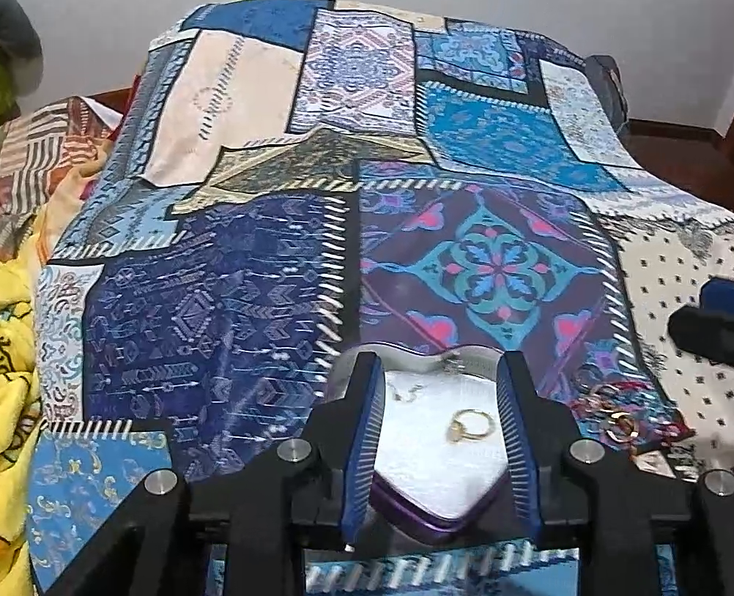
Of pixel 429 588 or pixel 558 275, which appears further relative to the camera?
pixel 558 275

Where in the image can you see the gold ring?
(472,426)

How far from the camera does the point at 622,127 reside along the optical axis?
1.30 metres

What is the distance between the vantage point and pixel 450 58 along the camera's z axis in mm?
644

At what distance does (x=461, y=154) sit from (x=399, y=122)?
0.456ft

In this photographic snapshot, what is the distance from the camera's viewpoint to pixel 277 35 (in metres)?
0.60

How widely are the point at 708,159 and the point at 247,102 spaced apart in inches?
82.28

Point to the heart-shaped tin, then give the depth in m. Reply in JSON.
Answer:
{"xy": [442, 518], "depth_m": 0.167}

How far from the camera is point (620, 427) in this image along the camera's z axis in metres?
0.23

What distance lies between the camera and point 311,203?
335 millimetres

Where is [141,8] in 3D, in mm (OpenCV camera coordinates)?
(-782, -887, 1101)

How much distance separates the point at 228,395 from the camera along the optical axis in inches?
9.23

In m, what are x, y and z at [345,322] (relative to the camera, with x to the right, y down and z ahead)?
(-0.013, 0.015, 0.268)

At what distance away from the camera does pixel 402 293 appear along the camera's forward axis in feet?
0.93

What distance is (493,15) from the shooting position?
1264 millimetres

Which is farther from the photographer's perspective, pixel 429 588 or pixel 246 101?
pixel 246 101

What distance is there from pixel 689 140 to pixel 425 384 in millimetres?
2279

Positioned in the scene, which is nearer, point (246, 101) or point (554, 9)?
point (246, 101)

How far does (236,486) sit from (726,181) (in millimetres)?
2241
